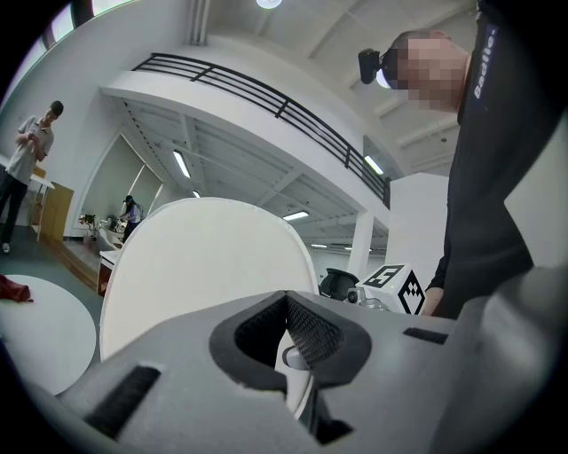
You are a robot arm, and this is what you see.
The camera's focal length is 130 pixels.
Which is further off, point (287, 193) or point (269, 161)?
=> Point (287, 193).
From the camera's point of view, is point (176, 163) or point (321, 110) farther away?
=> Point (176, 163).
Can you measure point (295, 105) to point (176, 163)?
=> About 3.72 m.
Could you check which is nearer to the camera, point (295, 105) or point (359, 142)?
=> Point (295, 105).
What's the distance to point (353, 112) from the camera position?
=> About 2.58 m.
